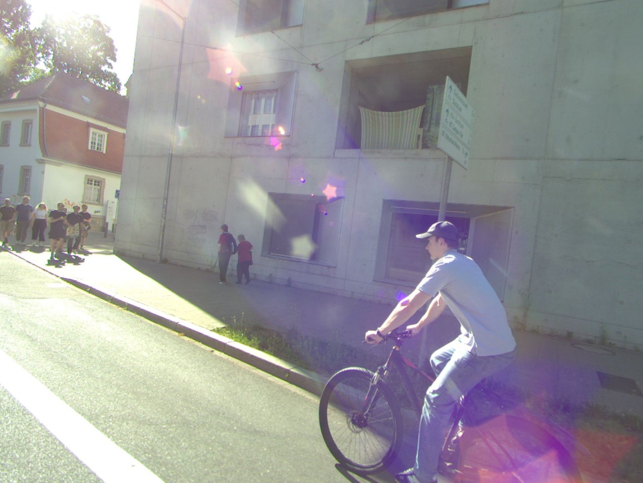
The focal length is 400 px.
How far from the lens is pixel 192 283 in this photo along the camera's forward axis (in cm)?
1080

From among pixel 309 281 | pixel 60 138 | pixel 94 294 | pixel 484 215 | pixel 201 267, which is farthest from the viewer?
pixel 60 138

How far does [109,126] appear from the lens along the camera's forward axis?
3099 cm

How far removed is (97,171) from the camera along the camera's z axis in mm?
30080

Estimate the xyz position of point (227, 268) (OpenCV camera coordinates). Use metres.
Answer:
(-2.62, 0.73, 11.32)

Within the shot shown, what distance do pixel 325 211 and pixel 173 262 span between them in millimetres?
6331

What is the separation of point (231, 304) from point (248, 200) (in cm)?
527

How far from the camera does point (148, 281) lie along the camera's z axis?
10484mm

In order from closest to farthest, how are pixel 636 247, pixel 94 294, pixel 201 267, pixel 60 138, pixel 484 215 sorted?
pixel 636 247 → pixel 94 294 → pixel 484 215 → pixel 201 267 → pixel 60 138

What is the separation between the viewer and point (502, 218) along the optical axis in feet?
29.7

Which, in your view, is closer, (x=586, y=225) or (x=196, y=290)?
(x=586, y=225)

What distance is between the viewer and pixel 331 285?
441 inches

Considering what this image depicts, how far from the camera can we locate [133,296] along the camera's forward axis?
8.39 meters

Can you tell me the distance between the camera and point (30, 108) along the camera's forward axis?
27.6 m

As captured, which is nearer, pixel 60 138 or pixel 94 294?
pixel 94 294

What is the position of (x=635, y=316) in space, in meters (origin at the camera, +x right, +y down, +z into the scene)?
(6.32, 1.43, 7.51)

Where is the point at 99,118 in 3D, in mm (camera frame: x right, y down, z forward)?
(-16242, -8705, 30637)

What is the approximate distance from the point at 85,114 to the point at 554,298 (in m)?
32.1

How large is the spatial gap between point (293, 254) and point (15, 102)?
89.1 feet

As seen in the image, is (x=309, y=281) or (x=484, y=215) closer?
(x=484, y=215)

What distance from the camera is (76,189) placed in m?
29.1

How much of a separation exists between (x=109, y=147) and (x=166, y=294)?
26.6 metres

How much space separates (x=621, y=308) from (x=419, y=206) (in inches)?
192
